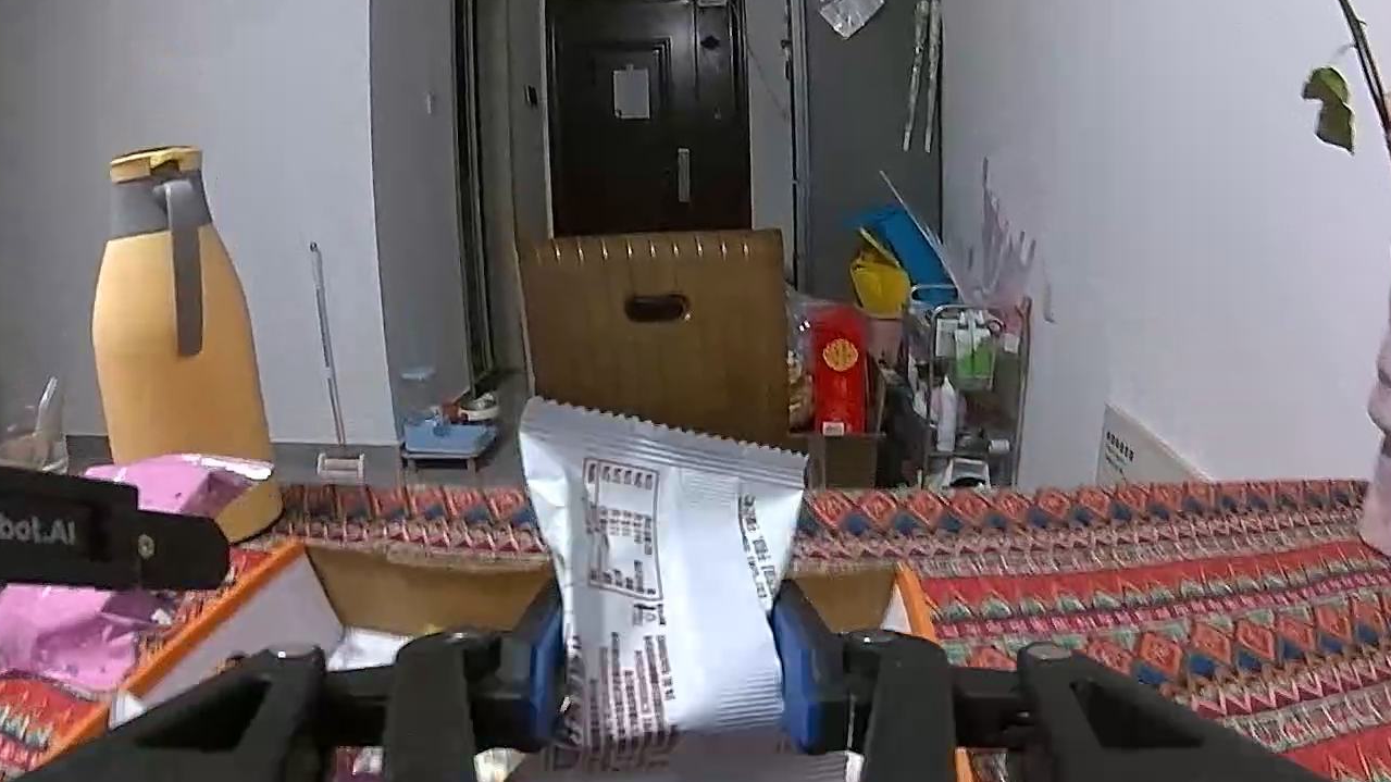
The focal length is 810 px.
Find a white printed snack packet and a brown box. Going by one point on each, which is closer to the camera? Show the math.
White printed snack packet: pixel (666, 528), depth ≈ 13.5 cm
Brown box: pixel (666, 326), depth ≈ 116.9 cm
Comparison: 13.5 < 116.9
Answer: white printed snack packet
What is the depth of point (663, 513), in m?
0.14
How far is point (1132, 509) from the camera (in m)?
0.57
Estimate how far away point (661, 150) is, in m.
4.67
